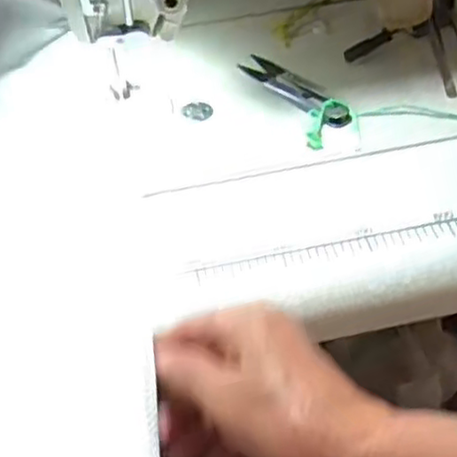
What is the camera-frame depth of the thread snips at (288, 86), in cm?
48.8
